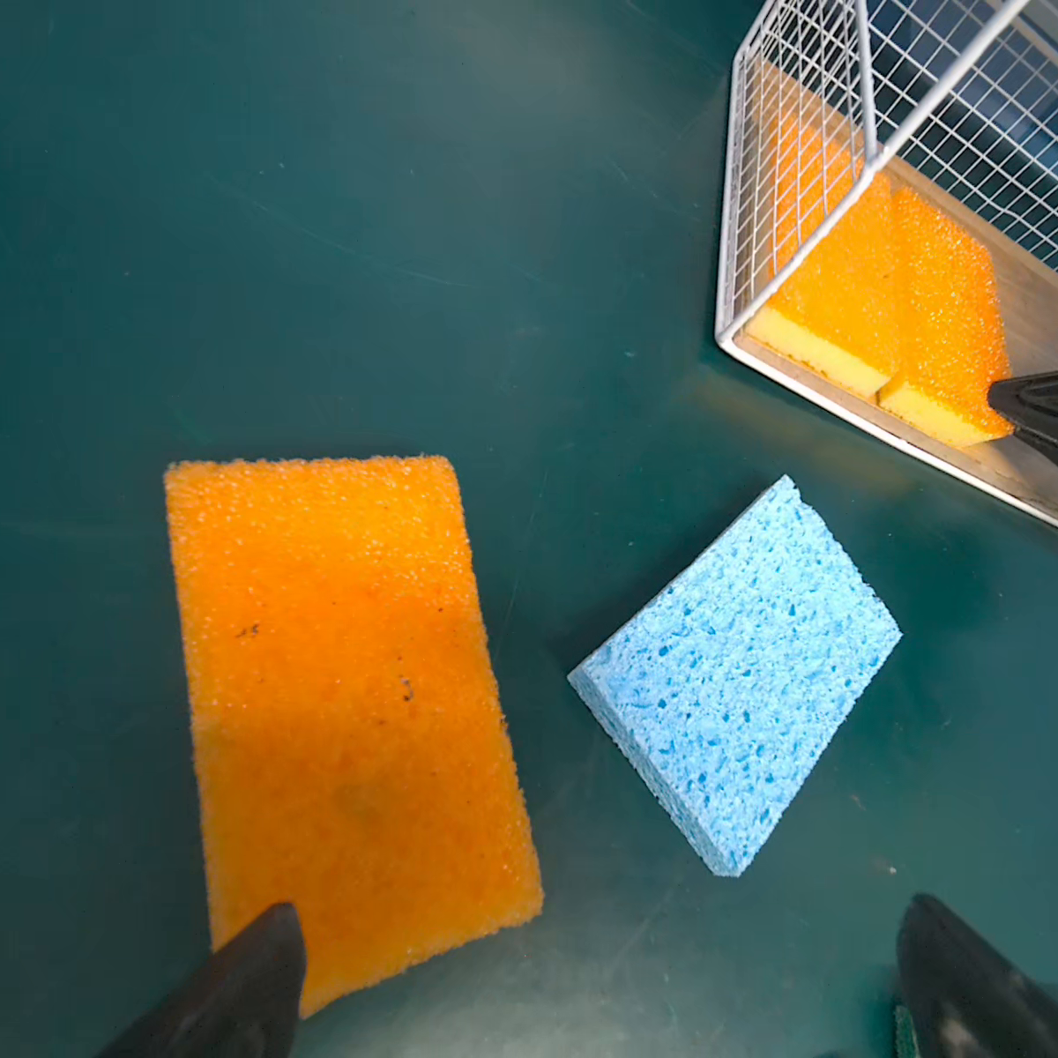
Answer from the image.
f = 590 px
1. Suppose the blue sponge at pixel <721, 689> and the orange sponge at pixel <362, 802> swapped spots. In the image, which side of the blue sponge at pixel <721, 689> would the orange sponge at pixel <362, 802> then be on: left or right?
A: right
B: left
A
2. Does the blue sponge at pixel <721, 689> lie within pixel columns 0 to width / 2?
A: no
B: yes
A
